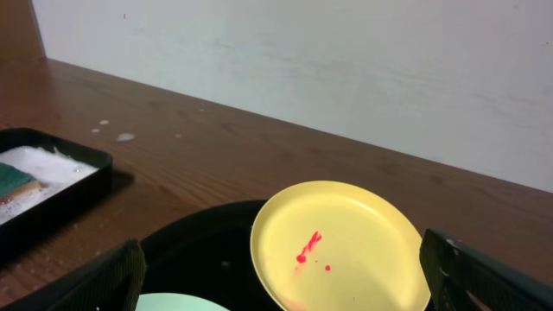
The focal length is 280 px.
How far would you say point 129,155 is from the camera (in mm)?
447

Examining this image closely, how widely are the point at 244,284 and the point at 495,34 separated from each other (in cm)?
53.2

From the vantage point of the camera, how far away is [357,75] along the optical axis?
21.35 inches

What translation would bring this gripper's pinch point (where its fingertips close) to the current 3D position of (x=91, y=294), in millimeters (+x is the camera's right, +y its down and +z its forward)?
(-46, 0, -25)

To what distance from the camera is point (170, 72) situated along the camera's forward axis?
2.297 ft

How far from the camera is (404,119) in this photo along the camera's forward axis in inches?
21.59

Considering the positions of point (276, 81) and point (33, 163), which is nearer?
point (33, 163)

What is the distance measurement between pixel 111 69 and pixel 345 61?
63.4 centimetres

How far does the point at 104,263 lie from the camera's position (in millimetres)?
76

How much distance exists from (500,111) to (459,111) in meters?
0.064

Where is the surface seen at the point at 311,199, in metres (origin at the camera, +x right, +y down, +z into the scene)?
(0.047, 0.057, 0.350)

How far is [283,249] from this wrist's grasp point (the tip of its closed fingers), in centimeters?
21.5

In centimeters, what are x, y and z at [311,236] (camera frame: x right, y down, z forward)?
(4.2, 9.3, 31.6)

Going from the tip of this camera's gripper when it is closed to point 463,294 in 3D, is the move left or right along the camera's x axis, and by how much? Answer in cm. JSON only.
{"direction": "right", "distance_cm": 5.5}

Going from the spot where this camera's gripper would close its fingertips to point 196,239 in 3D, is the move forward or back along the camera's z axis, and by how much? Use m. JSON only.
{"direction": "forward", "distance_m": 0.215}

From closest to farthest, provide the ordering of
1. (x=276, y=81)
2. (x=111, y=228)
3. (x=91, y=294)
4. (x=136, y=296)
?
(x=91, y=294), (x=136, y=296), (x=111, y=228), (x=276, y=81)

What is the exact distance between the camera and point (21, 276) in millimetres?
256

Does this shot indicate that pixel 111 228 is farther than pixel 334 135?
No

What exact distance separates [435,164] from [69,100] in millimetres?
776

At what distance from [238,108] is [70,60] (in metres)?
0.554

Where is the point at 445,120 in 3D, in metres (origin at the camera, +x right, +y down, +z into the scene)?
(0.324, -0.064, 0.526)

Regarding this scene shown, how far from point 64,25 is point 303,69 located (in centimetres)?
69.0

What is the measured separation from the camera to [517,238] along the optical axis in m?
0.389

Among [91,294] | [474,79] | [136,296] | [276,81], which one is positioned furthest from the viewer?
[276,81]

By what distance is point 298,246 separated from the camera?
0.997ft

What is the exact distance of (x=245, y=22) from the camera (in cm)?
57.8

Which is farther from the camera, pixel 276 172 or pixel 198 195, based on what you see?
pixel 276 172
